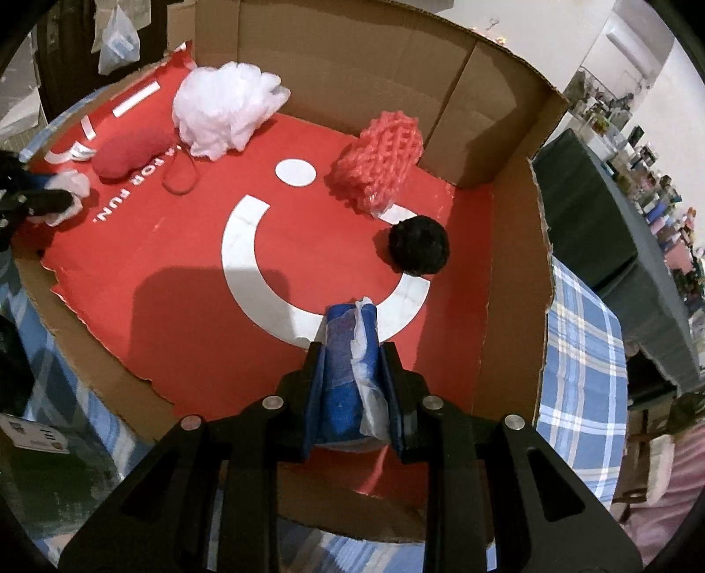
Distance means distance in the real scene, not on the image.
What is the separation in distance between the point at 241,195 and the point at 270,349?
0.108 m

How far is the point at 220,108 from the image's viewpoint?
149 millimetres

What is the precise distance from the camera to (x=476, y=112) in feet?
0.551

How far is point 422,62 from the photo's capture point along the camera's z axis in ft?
0.502

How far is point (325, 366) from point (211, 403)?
6.1 cm

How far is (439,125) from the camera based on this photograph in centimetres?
19.1

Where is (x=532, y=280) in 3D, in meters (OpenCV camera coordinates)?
(0.085, 0.000, 0.106)

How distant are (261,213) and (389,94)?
145mm

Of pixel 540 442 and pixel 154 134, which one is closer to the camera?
pixel 540 442

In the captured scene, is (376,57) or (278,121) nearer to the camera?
(376,57)

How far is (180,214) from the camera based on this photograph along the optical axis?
0.503 ft

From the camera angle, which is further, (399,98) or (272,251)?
(399,98)

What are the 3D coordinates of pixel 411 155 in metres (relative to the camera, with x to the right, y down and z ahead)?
(0.043, -0.088, 0.172)

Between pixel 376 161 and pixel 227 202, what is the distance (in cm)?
10.2

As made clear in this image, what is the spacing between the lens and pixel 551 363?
170mm

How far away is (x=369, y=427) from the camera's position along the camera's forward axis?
0.271 feet

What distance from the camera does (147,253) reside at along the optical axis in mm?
135
